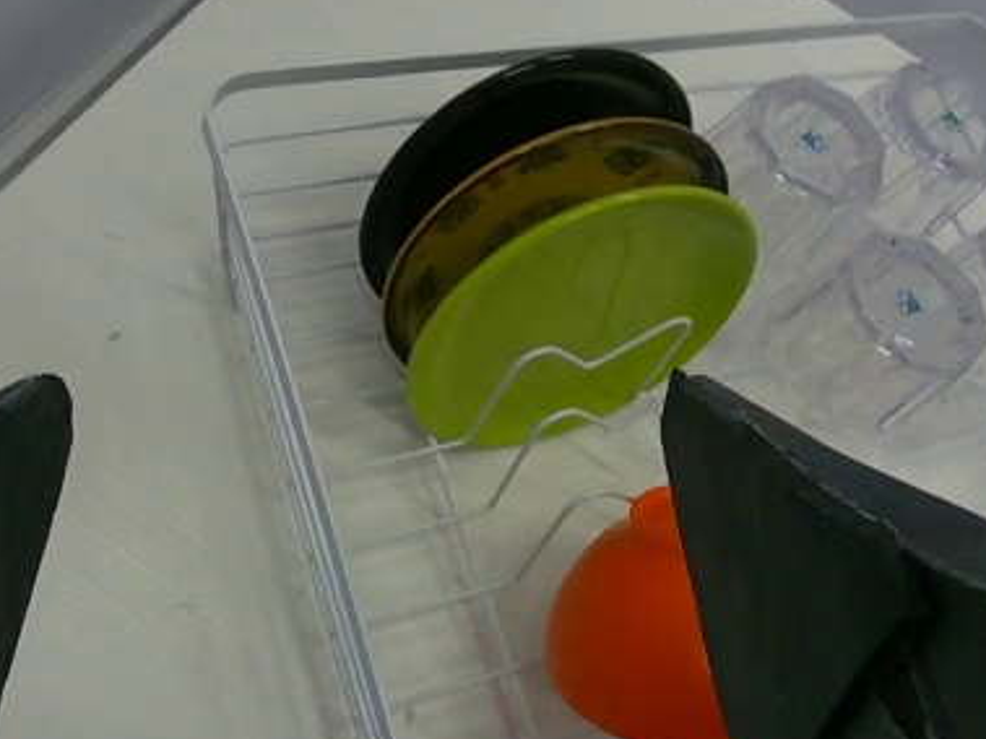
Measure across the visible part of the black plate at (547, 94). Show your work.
Physical span ~ 12.7 cm
Edges: (361, 224), (654, 65)
Apparent span = sqrt((654 - 361)**2 + (224 - 65)**2) = 333 px
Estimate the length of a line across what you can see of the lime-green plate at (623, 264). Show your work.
Physical span ~ 14.4 cm
Edges: (419, 422), (740, 208)
Apparent span = sqrt((740 - 419)**2 + (422 - 208)**2) = 386 px
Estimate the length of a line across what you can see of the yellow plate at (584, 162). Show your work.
Physical span ~ 12.7 cm
Edges: (387, 291), (691, 132)
Apparent span = sqrt((691 - 387)**2 + (291 - 132)**2) = 343 px
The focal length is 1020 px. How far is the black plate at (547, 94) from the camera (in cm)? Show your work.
Depth = focal length * physical span / apparent span = 1020 * 12.7 / 333 = 38.9 cm
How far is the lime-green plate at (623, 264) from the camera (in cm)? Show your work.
Depth = focal length * physical span / apparent span = 1020 * 14.4 / 386 = 38.1 cm
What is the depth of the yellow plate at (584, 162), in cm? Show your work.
Depth = focal length * physical span / apparent span = 1020 * 12.7 / 343 = 37.8 cm
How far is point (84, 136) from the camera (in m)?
0.467
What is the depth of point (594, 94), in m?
0.378
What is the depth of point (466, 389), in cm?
38.7
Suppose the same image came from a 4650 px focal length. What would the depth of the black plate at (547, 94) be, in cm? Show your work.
Depth = focal length * physical span / apparent span = 4650 * 12.7 / 333 = 177.3 cm
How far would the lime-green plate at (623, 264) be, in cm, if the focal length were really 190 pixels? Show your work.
Depth = focal length * physical span / apparent span = 190 * 14.4 / 386 = 7.1 cm
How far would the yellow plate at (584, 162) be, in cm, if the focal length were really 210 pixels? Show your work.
Depth = focal length * physical span / apparent span = 210 * 12.7 / 343 = 7.8 cm
